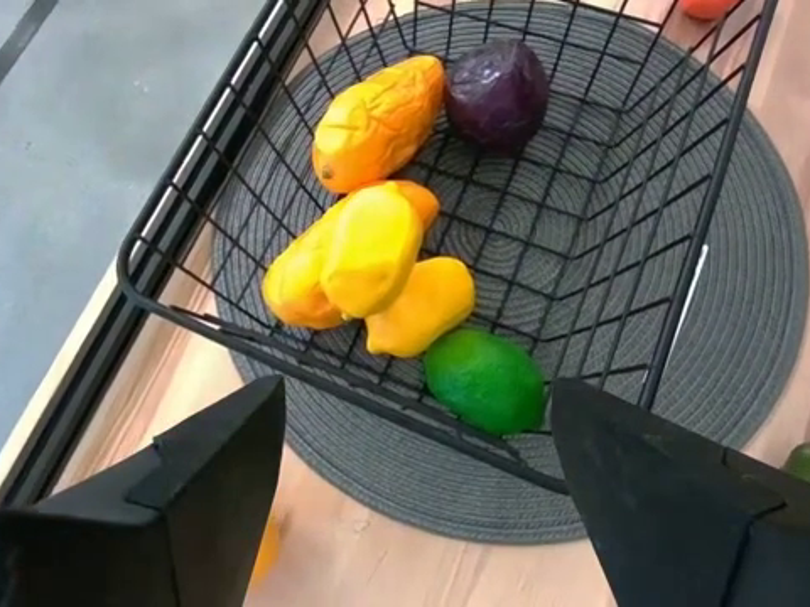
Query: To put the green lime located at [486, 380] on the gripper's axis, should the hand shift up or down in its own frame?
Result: In the gripper's own frame, pointing straight at the green lime located at [486, 380] requires the gripper to move down.
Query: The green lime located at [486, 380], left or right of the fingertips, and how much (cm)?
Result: 4 cm right to line up with the green lime located at [486, 380].
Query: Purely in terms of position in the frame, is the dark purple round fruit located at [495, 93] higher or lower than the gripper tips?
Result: In the frame, the dark purple round fruit located at [495, 93] appears higher than the gripper tips.
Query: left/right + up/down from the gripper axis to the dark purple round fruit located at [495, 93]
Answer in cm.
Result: To center the dark purple round fruit located at [495, 93] on the tool axis, the gripper moves 6 cm right and 7 cm up.
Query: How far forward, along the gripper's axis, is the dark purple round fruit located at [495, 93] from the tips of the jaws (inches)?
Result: Around 10 in to go.
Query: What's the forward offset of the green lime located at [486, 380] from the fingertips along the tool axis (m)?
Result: 0.15 m ahead.
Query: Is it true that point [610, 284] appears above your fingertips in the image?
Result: Yes.
